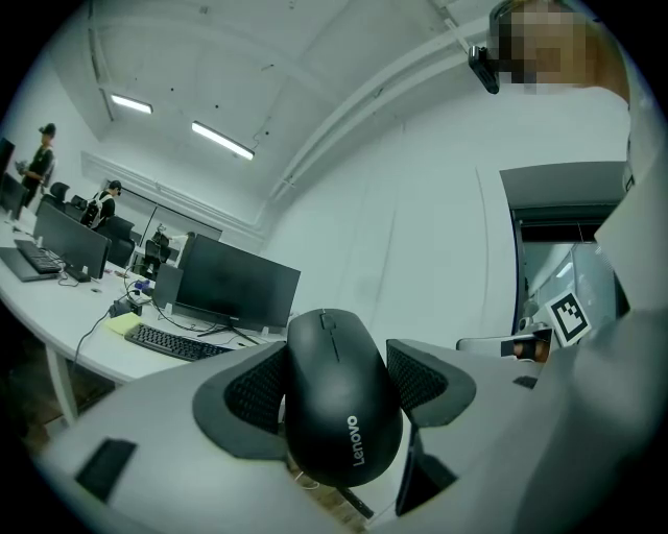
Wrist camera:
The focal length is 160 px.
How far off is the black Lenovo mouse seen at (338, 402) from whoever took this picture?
I'd say 2.4 in.
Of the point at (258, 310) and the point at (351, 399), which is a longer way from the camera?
The point at (258, 310) is further.
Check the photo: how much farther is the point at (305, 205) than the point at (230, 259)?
That's about 64.8 in.
